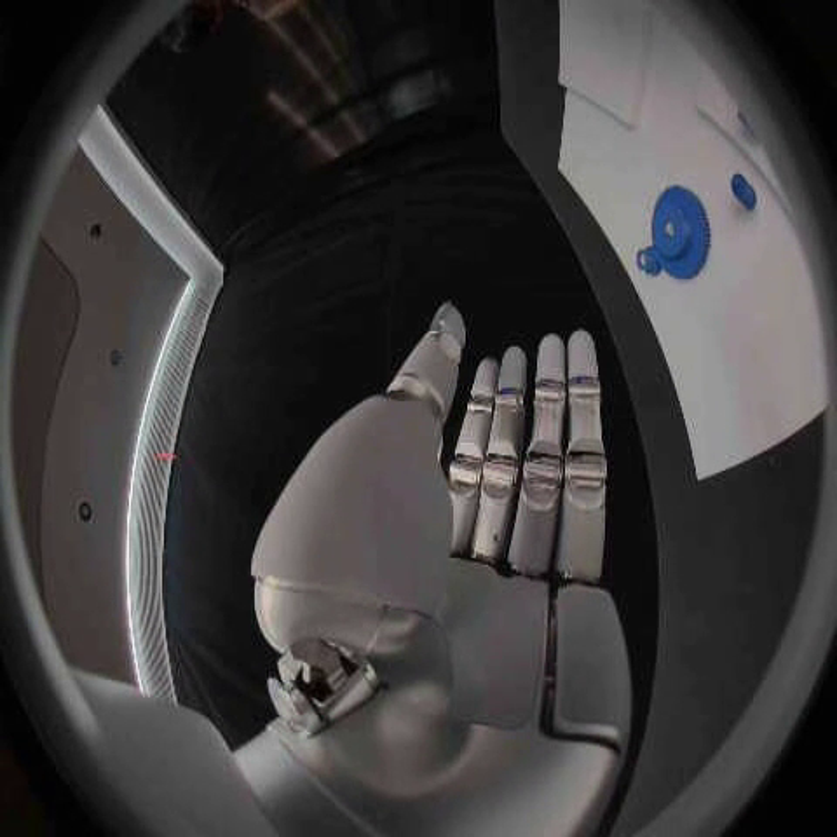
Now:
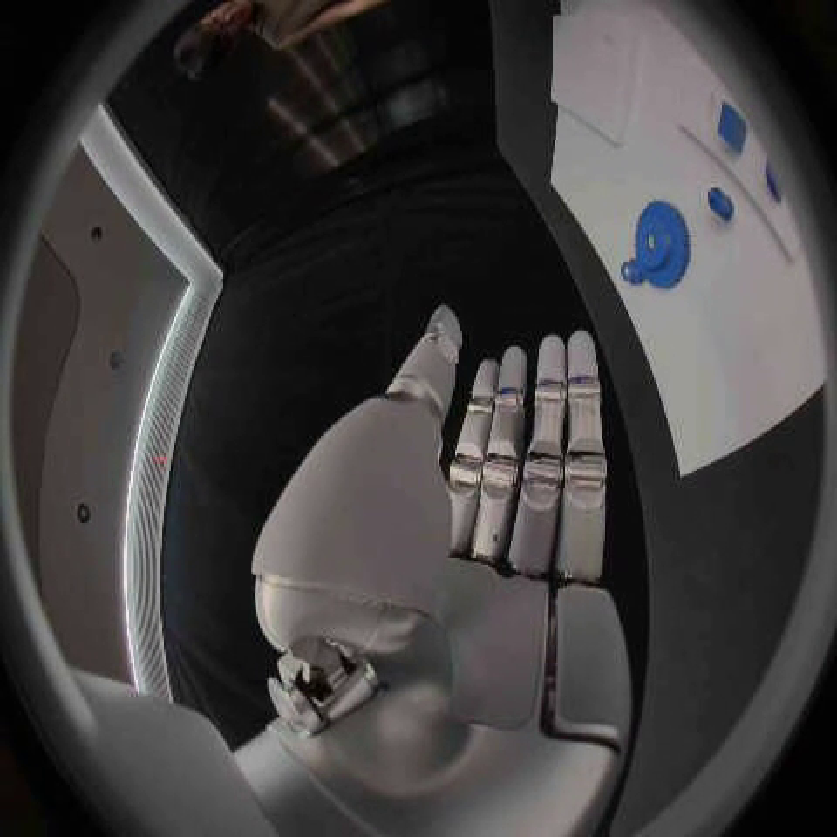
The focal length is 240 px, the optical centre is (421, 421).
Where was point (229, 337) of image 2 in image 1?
[230, 333]
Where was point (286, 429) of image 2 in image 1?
[288, 426]
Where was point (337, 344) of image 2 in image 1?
[338, 338]
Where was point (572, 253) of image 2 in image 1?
[583, 243]
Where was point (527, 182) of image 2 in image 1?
[533, 168]
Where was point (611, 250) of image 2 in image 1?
[625, 238]
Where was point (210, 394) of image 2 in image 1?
[211, 391]
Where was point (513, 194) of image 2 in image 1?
[517, 185]
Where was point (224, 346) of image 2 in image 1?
[225, 342]
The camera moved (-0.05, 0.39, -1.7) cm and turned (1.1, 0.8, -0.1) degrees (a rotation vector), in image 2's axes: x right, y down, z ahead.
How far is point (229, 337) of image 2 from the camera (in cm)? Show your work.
Match in image 1: (230, 333)
Lens distortion: too large to triangulate
Depth ≈ 109.4 cm
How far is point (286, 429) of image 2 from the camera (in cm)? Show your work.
Match in image 1: (288, 426)
Lens distortion: too large to triangulate
Depth ≈ 79.3 cm
